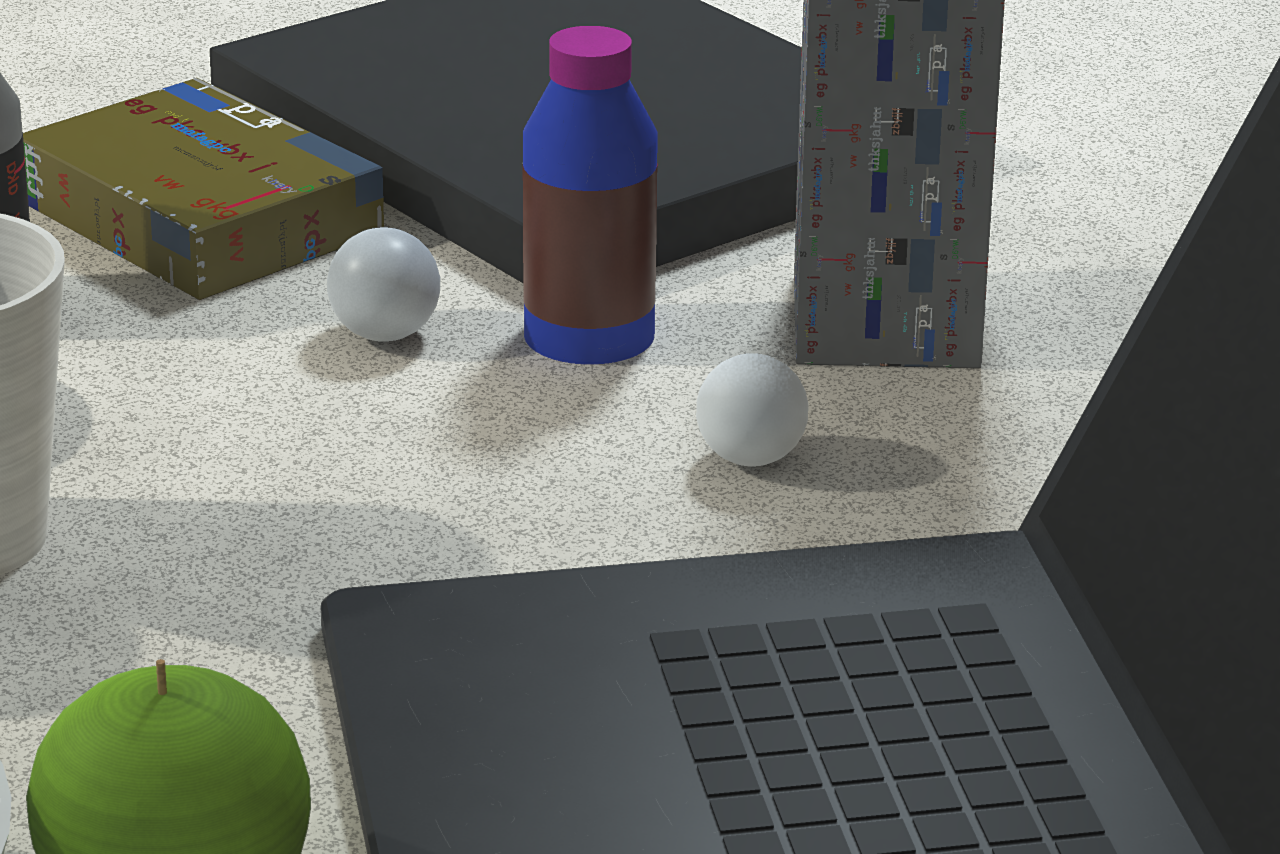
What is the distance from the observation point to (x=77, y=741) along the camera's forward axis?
970 millimetres

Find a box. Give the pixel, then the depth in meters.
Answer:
(201, 186), 1.381 meters

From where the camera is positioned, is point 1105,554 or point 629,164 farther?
point 629,164

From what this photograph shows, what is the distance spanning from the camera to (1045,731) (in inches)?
42.34

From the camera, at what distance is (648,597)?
1145mm

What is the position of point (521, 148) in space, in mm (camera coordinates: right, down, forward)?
(-48, -113, 1426)

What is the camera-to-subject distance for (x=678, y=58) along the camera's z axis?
4.958 feet

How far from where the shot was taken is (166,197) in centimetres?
137.1

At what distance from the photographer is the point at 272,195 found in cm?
137.4

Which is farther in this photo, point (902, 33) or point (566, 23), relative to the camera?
point (566, 23)

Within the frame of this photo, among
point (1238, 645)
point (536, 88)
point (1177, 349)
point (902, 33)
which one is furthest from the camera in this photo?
point (536, 88)

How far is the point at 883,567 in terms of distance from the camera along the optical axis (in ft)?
3.816

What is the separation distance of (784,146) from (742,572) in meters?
0.317

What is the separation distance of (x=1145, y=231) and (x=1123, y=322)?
8.5cm

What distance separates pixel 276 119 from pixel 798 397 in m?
0.314

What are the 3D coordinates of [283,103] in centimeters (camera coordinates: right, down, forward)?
(-15.0, -13.6, 148.1)

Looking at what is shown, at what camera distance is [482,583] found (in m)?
1.151

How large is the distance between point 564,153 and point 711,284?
122 mm
